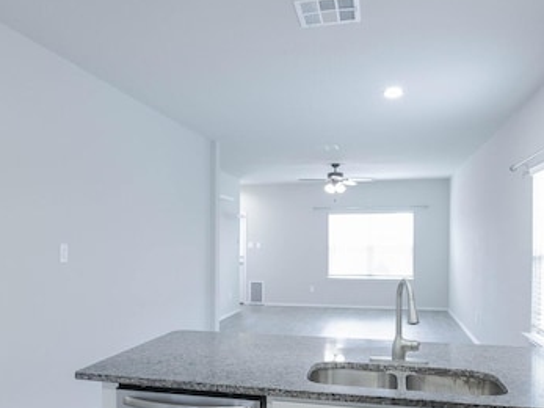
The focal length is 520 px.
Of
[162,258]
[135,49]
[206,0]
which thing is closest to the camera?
[206,0]

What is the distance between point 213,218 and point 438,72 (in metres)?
3.30

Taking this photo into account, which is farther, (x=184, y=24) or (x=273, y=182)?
(x=273, y=182)

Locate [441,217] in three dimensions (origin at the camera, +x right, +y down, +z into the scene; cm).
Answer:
(322, 27, 1011)

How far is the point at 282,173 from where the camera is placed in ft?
29.2

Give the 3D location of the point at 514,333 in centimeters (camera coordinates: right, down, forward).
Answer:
(218, 117, 473)

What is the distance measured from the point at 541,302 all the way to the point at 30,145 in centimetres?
383

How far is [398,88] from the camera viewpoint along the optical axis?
4.05 metres

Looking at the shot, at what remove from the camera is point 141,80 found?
388 centimetres

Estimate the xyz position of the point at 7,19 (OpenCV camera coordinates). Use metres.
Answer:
(-1.43, -0.99, 2.80)

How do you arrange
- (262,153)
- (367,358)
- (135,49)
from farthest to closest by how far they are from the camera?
(262,153) → (135,49) → (367,358)

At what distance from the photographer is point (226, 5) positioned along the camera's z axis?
264cm

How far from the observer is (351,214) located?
34.5 ft

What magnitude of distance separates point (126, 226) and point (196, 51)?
5.39 ft

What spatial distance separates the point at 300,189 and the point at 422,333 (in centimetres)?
415

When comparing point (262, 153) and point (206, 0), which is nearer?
point (206, 0)

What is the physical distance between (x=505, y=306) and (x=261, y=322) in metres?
4.29

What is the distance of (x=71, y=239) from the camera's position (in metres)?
3.43

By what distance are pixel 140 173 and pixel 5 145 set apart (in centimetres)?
167

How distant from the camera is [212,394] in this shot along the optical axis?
1.81 meters

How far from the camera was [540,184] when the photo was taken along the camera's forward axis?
4.20 metres

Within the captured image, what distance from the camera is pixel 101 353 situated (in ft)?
12.1

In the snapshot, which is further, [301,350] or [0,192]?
[0,192]
